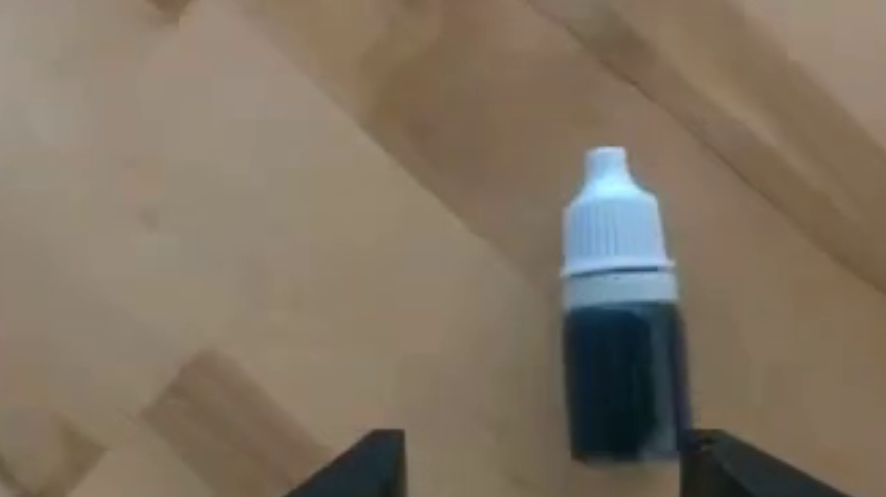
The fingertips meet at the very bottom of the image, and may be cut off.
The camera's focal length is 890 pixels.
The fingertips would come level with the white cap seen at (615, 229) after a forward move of 3.7 cm.
